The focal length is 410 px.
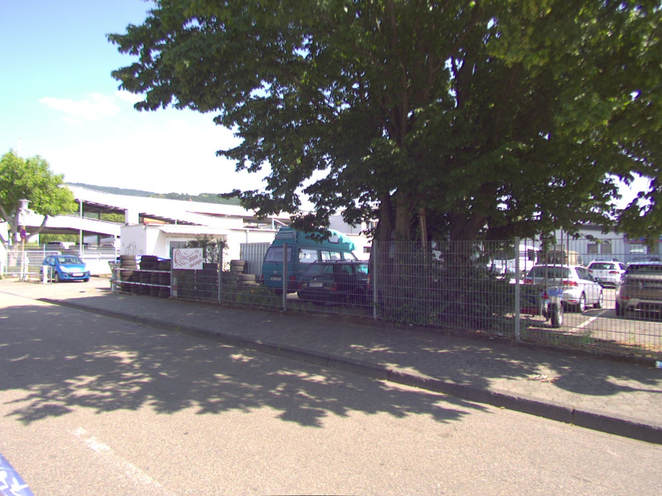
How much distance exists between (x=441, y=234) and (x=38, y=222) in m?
43.3

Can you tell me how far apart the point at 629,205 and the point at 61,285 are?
72.2 feet

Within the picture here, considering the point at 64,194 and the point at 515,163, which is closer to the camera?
the point at 515,163

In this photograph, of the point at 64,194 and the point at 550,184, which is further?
the point at 64,194

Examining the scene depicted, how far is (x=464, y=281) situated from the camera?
827 cm

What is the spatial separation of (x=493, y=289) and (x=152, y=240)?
20.8 metres

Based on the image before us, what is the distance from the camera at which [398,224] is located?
8.13 metres

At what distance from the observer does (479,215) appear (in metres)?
8.32

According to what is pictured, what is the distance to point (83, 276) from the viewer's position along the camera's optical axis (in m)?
21.8

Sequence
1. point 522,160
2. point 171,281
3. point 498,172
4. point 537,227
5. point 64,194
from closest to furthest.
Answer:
point 522,160 < point 498,172 < point 537,227 < point 171,281 < point 64,194

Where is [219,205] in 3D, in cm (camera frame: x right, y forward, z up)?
(-1554, 5685, 582)

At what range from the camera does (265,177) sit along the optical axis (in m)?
11.1

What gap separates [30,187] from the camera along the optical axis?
32.0 m

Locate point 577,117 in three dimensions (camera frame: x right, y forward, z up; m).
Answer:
(2.60, 4.48, 1.34)

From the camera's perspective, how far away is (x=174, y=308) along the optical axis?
1065 centimetres

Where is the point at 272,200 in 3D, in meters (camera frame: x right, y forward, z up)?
(-1.46, 10.15, 1.15)

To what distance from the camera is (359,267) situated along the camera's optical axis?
26.6ft

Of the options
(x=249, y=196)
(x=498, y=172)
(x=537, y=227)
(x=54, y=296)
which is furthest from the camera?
(x=54, y=296)

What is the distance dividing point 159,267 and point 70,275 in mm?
11411

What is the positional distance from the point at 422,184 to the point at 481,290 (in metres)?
2.47

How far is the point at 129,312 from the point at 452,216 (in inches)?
318

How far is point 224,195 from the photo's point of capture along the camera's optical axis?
1012 centimetres

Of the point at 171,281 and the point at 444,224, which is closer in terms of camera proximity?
the point at 444,224
